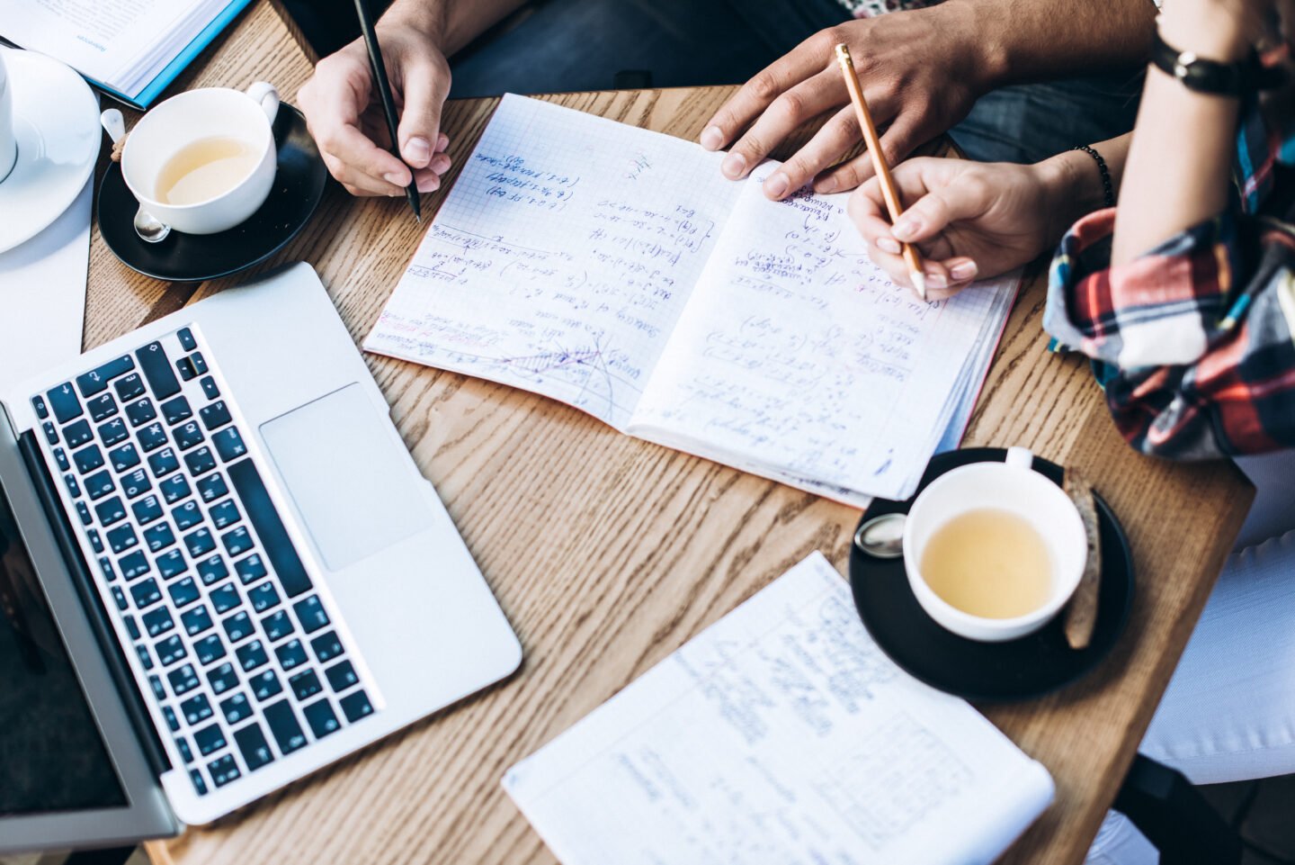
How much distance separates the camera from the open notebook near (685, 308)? 84 centimetres
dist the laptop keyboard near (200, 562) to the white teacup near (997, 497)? 46 centimetres
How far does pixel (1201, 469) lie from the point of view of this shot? 77 centimetres
